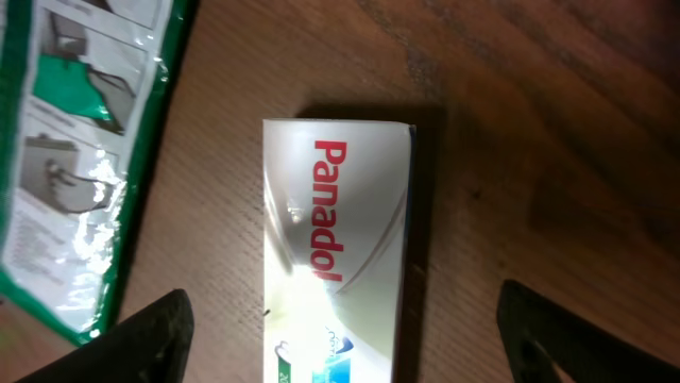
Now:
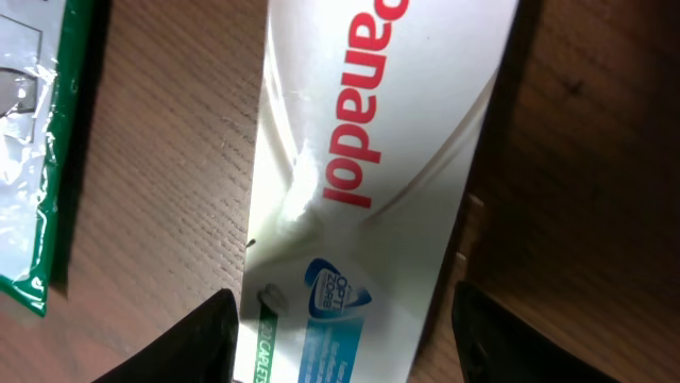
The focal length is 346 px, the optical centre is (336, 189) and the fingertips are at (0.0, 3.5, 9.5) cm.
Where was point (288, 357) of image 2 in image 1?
out of view
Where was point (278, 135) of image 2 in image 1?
[278, 238]
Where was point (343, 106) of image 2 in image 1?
[316, 217]
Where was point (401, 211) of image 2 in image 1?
[361, 282]
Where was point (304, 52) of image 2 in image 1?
[287, 186]
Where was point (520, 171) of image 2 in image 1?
[445, 250]
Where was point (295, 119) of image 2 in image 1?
[287, 227]
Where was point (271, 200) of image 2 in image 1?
[277, 281]
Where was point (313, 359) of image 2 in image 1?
out of view
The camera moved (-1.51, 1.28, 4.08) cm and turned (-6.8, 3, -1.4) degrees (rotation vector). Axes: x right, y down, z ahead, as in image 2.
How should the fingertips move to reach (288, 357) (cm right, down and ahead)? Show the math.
Match in image 1: out of view, so can't triangulate
Depth ~ 9.8 cm
Right of the camera = (x - centre x) * depth / focal length = (288 - 336) * 9.8 / 346 = -1.4 cm
Down from the camera = (y - centre y) * depth / focal length = (357 - 189) * 9.8 / 346 = 4.8 cm
Offset = (right, down, depth) - fingertips = (-1.4, 4.8, 9.8) - (0.0, 3.5, 9.5) = (-1.4, 1.3, 0.3) cm
Would closing now pinch that exact spot? maybe
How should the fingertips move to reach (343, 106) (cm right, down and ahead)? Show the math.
Match in image 1: (316, 217)
Lens distortion: small
With the camera's turn undone = (316, 217) rotated by (6.8, -3, 1.4) degrees = (298, 175)
Shift in y = 175 - 106 = 69 px
Pixels from centre = 175 - 189 = -14 px
Depth = (focal length * move down - pixels from centre * move ahead) / shift = (346 * 1.28 - (-14) * 4.08) / 69 = (442.88 - (-57.12)) / 69 = 500 / 69 = 7.2 cm
Right of the camera = (x - centre x) * depth / focal length = (343 - 336) * 7.2 / 346 = 0.1 cm
Down from the camera = (y - centre y) * depth / focal length = (106 - 189) * 7.2 / 346 = -1.7 cm
Offset = (right, down, depth) - fingertips = (0.1, -1.7, 7.2) - (0.0, 3.5, 9.5) = (0.1, -5.2, -2.3) cm
Would closing now pinch that exact spot? no
